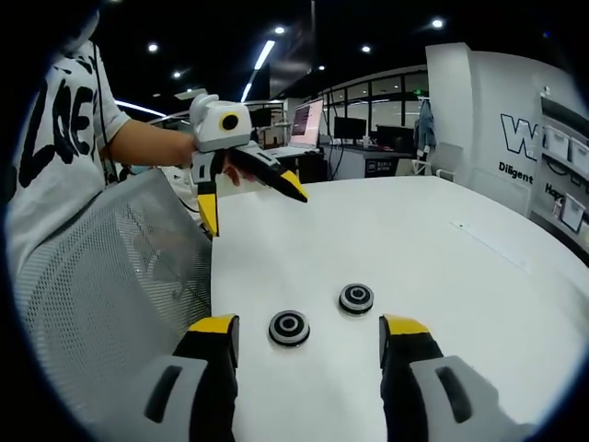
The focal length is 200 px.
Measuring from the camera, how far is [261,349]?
0.174 meters

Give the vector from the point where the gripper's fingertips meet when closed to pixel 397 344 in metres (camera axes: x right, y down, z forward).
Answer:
(0.041, -0.005, -0.053)

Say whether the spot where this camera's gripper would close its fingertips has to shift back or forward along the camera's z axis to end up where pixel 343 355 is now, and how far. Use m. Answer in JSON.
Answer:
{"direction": "forward", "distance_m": 0.039}

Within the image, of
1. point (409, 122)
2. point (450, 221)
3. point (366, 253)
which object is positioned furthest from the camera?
point (409, 122)

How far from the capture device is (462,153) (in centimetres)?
153.5

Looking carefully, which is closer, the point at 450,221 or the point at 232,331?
the point at 232,331

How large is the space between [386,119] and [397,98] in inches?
20.06

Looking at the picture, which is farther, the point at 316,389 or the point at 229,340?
the point at 316,389

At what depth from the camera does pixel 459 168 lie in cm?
161.5

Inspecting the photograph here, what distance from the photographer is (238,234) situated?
0.393 meters

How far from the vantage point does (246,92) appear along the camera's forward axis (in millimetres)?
3838

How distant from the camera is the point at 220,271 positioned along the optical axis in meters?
0.288

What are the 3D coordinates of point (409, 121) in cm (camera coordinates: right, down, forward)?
(192.5, -188.1, 274.3)

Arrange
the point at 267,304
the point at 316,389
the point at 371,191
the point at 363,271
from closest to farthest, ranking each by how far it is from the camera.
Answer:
1. the point at 316,389
2. the point at 267,304
3. the point at 363,271
4. the point at 371,191

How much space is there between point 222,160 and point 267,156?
0.072 m

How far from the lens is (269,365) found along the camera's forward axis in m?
0.157

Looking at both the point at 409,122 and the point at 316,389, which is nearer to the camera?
the point at 316,389

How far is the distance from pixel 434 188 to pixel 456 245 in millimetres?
512

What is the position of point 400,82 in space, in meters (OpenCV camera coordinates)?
(1.828, -2.673, 2.550)

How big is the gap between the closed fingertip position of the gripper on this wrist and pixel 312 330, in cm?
9.1

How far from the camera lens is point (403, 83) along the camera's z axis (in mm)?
2518

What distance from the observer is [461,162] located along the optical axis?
1579 mm

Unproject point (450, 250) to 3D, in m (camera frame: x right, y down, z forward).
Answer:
(0.304, 0.050, 0.315)

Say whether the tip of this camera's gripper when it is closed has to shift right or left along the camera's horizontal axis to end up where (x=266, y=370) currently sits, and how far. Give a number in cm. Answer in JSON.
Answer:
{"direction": "left", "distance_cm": 4.0}

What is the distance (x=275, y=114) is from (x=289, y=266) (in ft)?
17.725

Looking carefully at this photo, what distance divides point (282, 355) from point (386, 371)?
0.451 feet

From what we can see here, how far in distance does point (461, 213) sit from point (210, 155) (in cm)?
68.9
